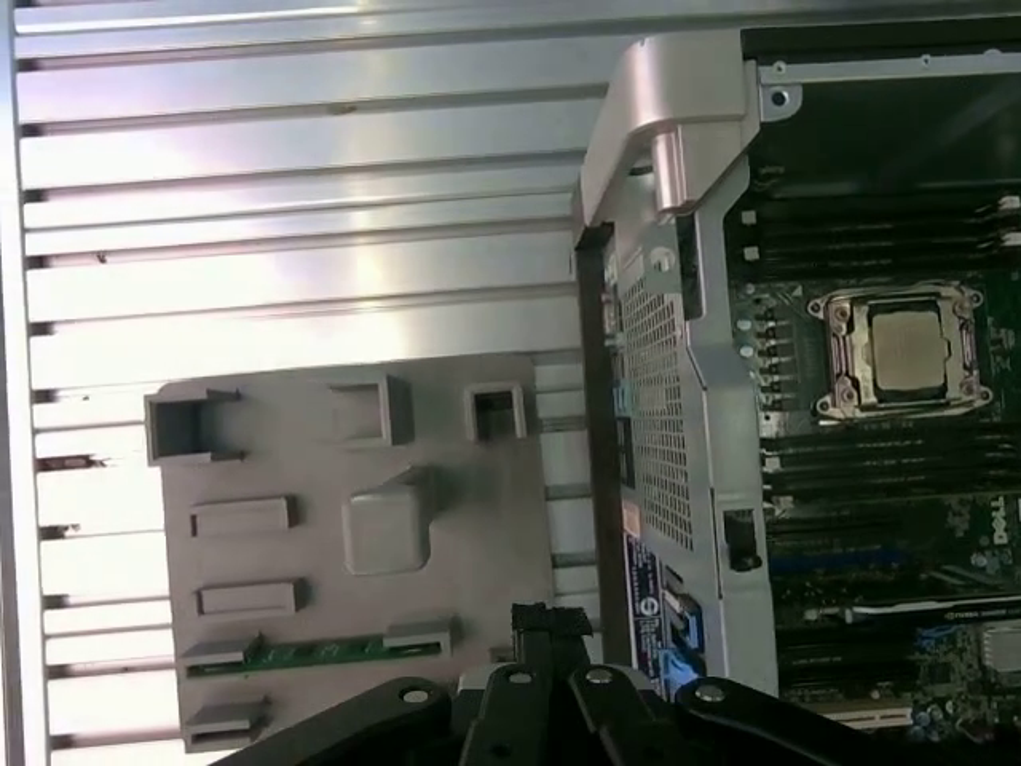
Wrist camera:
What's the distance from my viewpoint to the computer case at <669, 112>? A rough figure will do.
21 centimetres
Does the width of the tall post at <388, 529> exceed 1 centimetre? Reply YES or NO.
YES
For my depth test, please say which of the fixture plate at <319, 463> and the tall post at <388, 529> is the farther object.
the fixture plate
